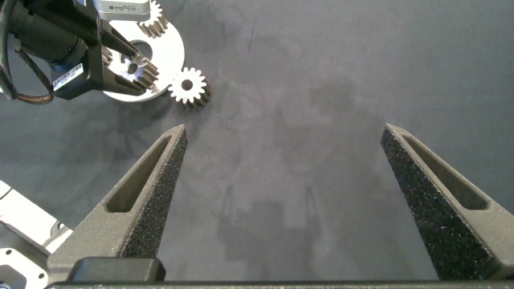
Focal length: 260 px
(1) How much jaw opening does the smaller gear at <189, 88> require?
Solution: 5.4 centimetres
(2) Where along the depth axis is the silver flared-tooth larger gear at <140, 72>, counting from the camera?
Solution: 33.6 centimetres
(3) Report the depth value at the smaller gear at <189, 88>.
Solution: 36.5 centimetres
